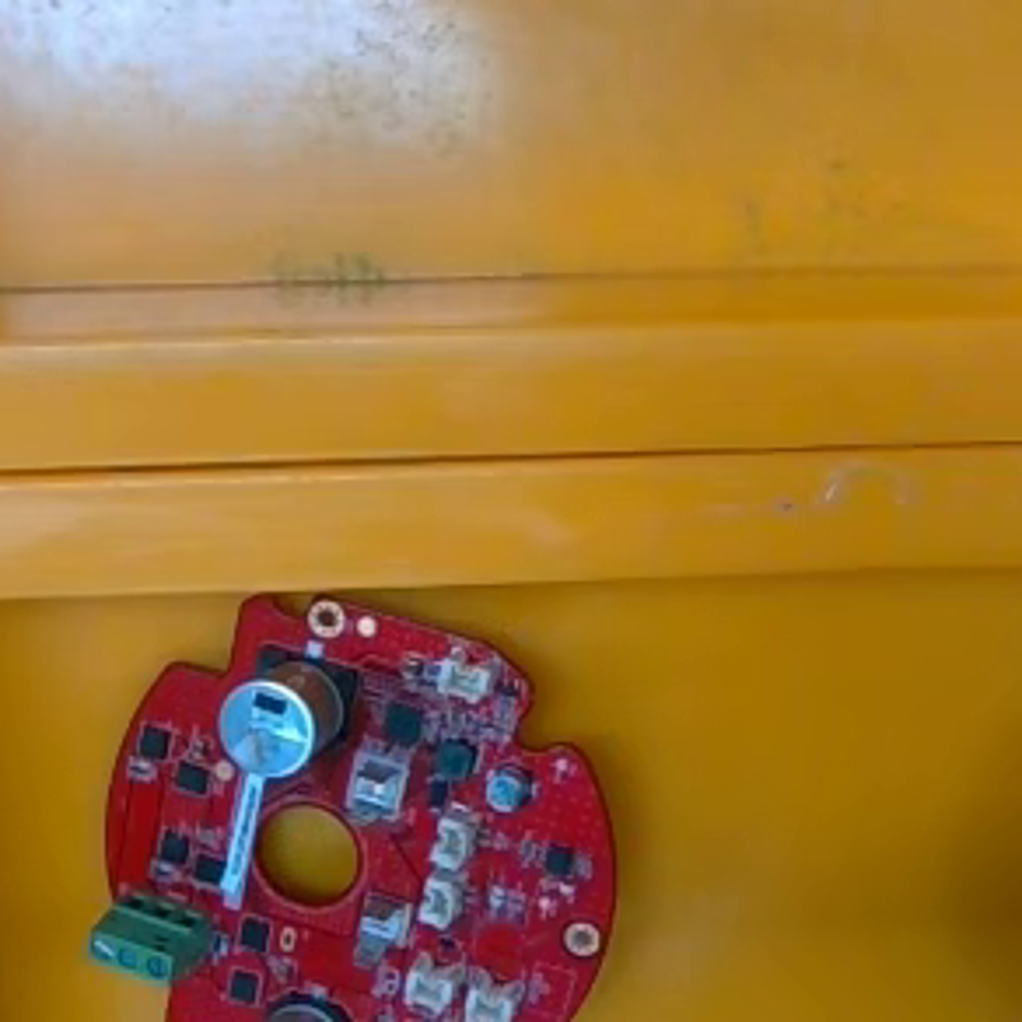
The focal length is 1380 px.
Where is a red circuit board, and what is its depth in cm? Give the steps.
Location: (173, 792)
Opposite edges: (117, 771), (610, 930)
Size in the image = sqrt((610 - 117)^2 + (930 - 771)^2) = 518 px
Real size ≈ 9.1 cm
Distance from the camera = focal length * real size / size in the image = 1380 * 9.1 / 518 = 24.2 cm
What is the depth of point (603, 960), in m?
0.26
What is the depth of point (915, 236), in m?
0.22
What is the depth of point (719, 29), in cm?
21.1
